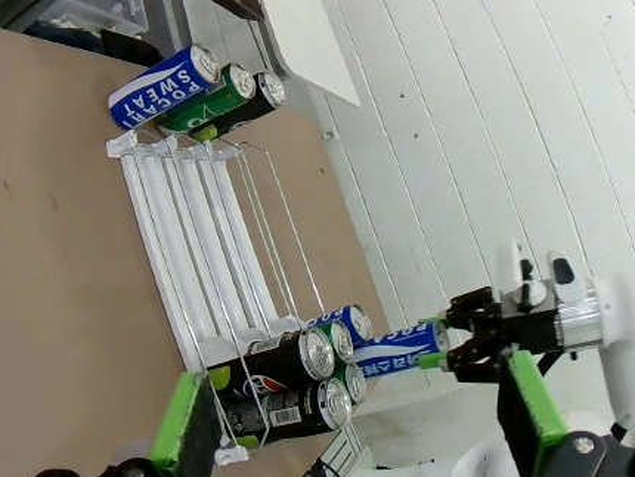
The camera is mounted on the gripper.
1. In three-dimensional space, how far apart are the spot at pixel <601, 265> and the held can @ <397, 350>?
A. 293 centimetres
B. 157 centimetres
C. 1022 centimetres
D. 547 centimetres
B
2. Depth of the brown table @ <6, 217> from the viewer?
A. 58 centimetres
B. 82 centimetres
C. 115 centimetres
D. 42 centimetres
D
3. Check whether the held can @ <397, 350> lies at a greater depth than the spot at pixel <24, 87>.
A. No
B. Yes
B
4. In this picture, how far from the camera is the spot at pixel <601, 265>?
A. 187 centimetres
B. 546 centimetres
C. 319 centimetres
A
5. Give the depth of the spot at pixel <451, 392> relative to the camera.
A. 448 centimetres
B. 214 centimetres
B
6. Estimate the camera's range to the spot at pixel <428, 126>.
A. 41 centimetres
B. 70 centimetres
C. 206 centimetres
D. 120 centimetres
C
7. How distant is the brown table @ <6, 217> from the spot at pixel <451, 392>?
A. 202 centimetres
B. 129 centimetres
A
